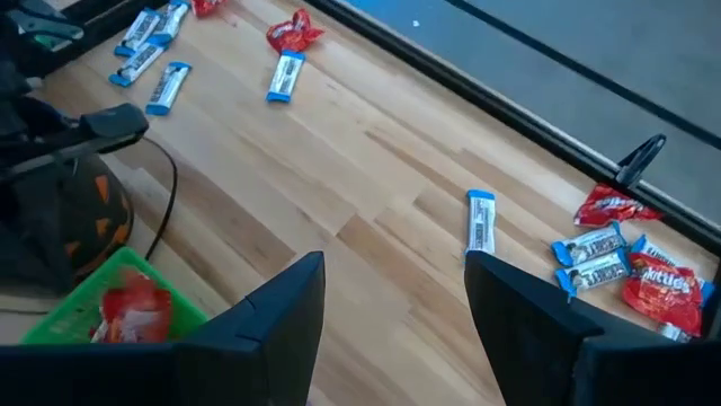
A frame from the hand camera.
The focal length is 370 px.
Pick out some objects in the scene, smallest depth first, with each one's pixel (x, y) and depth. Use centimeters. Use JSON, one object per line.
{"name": "red candy bag", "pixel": [139, 311], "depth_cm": 33.7}
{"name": "green plastic bin", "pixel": [72, 321], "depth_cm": 34.5}
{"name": "red candy bag", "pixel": [664, 292], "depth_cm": 40.1}
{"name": "red candy bag", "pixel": [605, 204], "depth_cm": 44.2}
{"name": "red candy bag", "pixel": [297, 34], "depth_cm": 55.5}

